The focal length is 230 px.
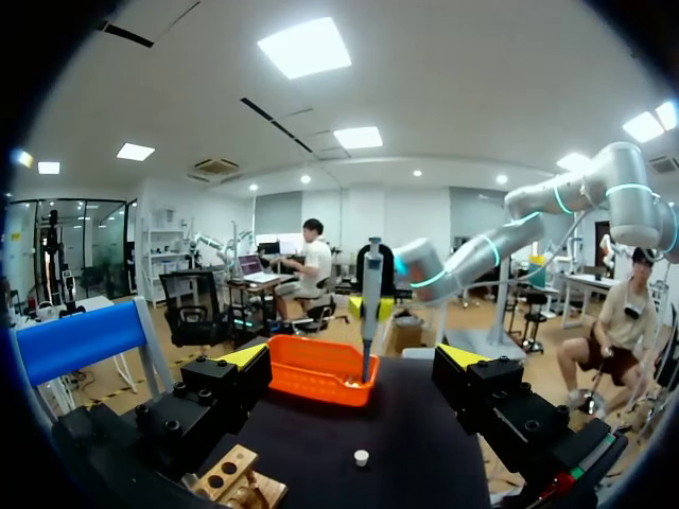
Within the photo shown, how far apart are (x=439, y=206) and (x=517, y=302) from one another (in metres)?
3.255

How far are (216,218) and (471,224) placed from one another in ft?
20.642

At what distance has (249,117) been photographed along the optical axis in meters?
2.042

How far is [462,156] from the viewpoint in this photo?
3.151 metres

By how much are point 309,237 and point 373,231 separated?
2.834 metres

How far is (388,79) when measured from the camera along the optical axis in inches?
59.63

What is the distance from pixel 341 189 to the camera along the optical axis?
17.883ft

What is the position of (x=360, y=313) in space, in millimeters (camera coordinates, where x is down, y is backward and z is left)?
(69, -317, -14)

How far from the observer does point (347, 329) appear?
9.520 feet

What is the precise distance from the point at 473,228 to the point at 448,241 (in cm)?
73.6

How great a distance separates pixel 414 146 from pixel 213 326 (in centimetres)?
344.2

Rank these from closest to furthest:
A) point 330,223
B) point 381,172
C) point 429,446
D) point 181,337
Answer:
point 429,446 < point 181,337 < point 381,172 < point 330,223

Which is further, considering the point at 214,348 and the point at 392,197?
the point at 392,197

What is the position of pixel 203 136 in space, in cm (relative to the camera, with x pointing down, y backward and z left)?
(-174.5, -219.3, 198.8)

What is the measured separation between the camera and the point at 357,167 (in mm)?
3877

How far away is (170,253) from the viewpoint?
3504 millimetres

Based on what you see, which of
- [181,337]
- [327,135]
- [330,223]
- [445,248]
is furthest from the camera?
[330,223]

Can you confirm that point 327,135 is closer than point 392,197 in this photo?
Yes

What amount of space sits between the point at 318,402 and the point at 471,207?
5.480 meters

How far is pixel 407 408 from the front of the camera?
409mm

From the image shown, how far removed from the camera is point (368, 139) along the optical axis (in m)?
2.810

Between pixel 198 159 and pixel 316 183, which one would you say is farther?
pixel 316 183

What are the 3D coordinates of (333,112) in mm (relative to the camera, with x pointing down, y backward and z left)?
(-1762, -2174, 192)
